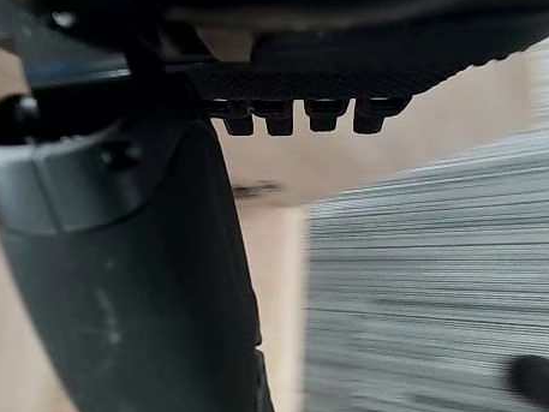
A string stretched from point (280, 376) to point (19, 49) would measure 70 cm.
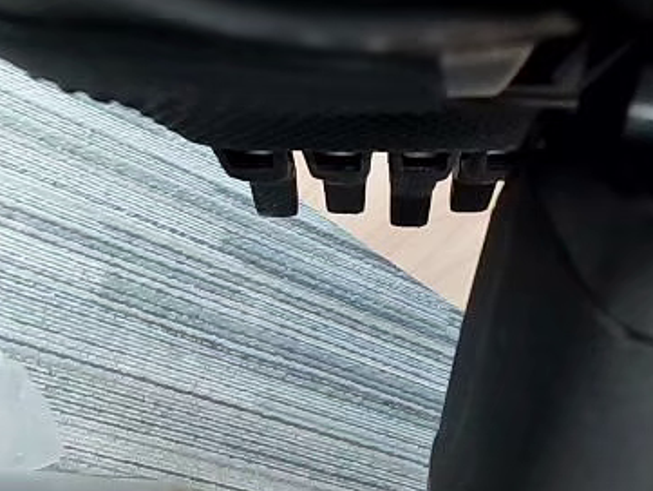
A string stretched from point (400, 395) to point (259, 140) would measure 48 cm.
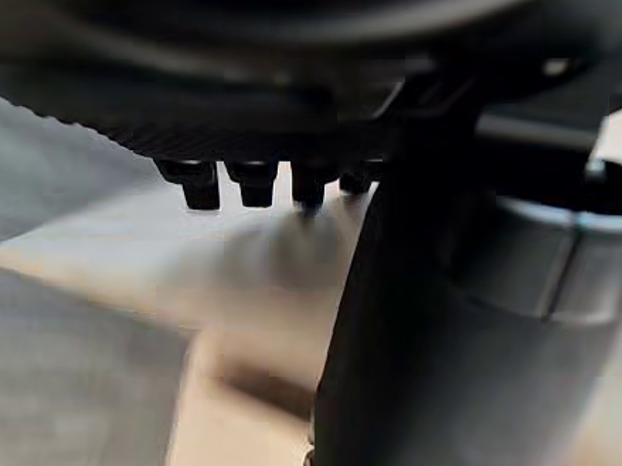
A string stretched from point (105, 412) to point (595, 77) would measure 77 cm.
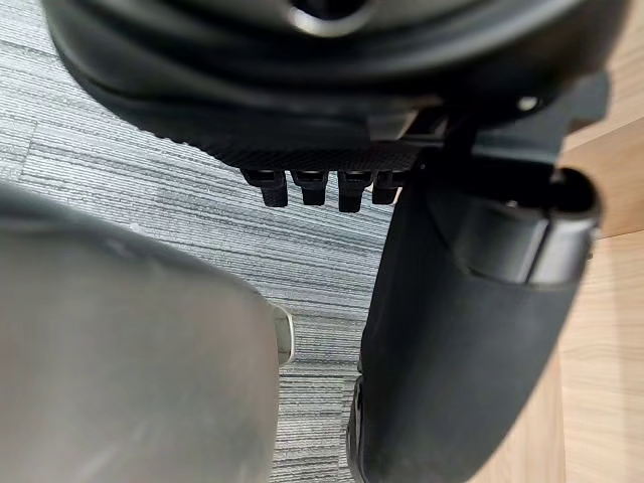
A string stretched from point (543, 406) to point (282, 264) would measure 56 cm.
